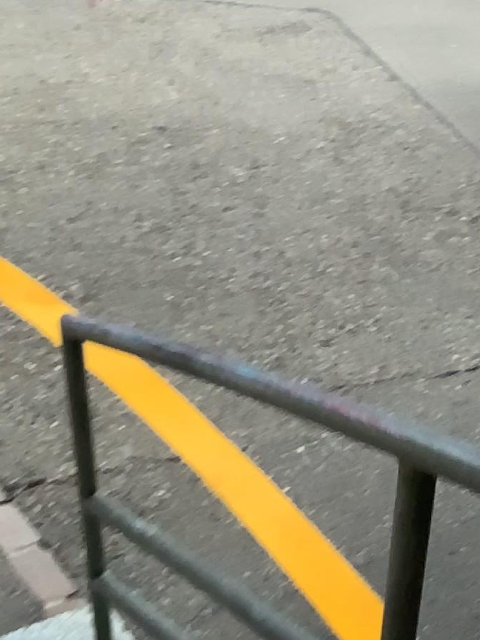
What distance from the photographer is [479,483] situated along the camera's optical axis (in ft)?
3.42

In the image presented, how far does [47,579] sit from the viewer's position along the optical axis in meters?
2.95

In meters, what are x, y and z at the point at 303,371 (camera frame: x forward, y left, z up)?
(3.74, -0.21, -0.17)

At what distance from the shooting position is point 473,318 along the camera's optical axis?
3.96 meters

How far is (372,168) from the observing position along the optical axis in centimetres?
487

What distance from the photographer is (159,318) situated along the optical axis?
405 centimetres

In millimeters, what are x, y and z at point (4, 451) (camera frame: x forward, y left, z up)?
(3446, 697, -388)

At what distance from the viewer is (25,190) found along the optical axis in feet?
15.5

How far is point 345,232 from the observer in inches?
175

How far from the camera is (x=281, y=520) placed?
2.00m

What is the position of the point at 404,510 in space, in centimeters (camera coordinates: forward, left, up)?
(127, -18, -21)

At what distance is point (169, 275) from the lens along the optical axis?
167 inches
